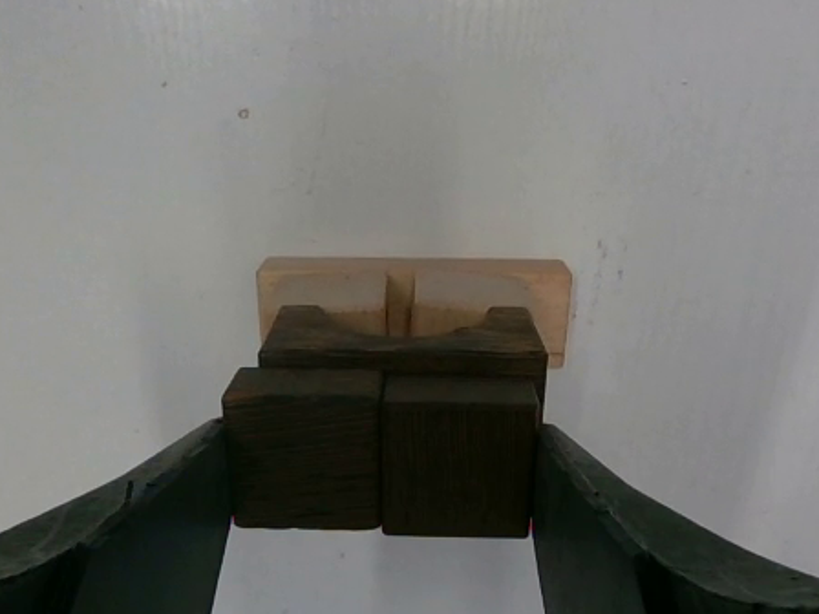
What's the straight-line gap from fingertip to the dark brown cube located at 302,424? (Unit: millimetres)
Answer:
20 millimetres
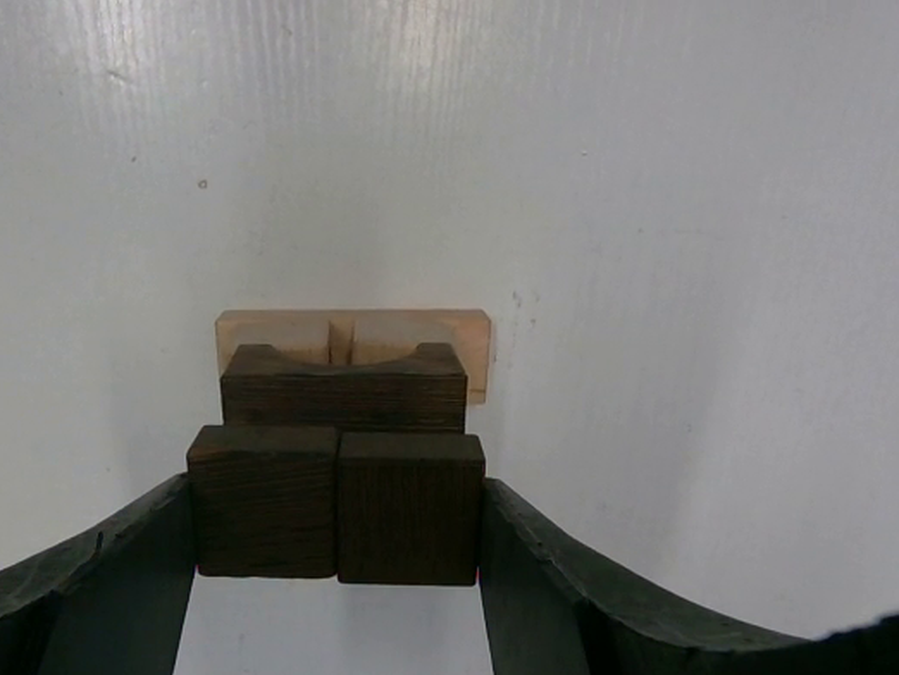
What's the straight-line gap from fingertip to the dark brown cube located at 407,486? (Unit: millimetres)
Answer:
19 millimetres
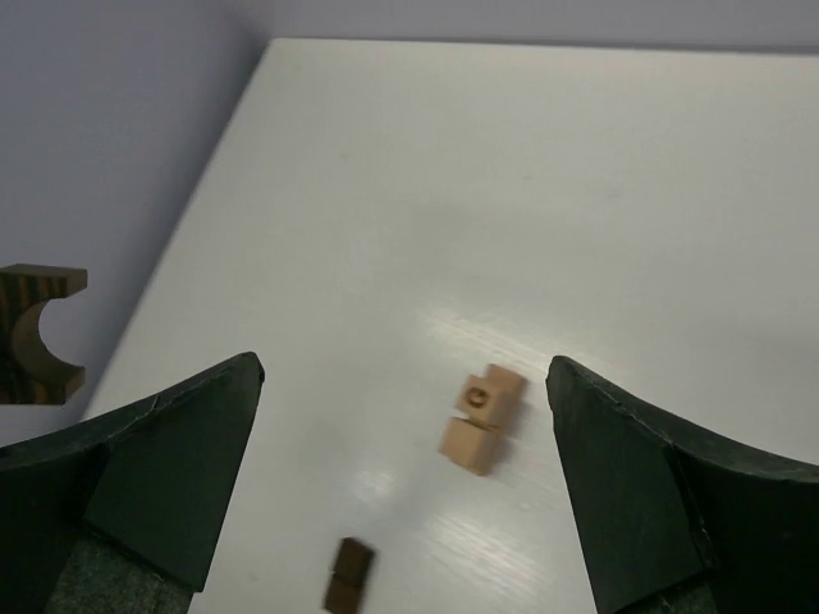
What's the straight-line gap from fingertip to the square-set dark block located at 353,557? (Unit: millimetres)
Answer:
356 millimetres
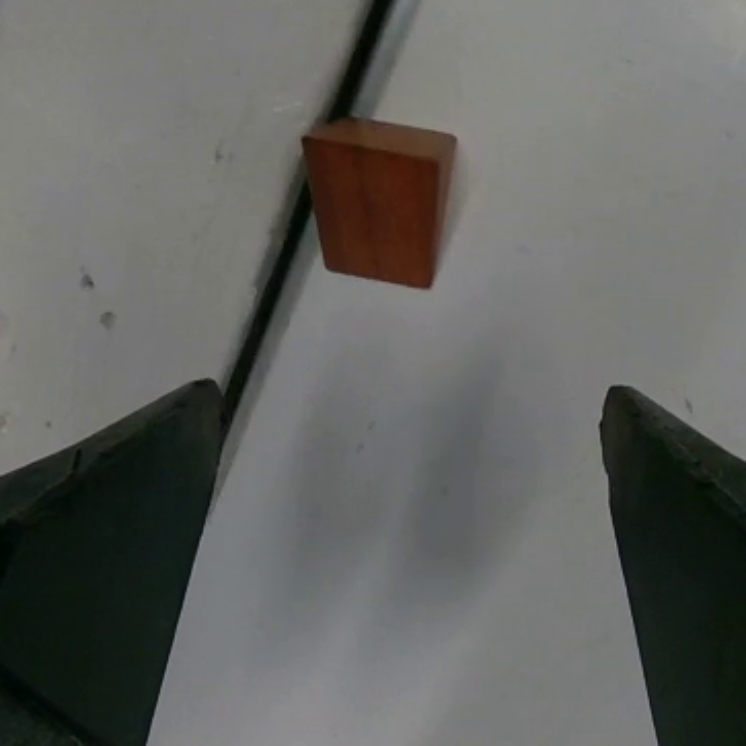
What's the straight-line gap from fingertip to the reddish-brown wooden block? (Unit: millimetres)
Answer:
53 millimetres
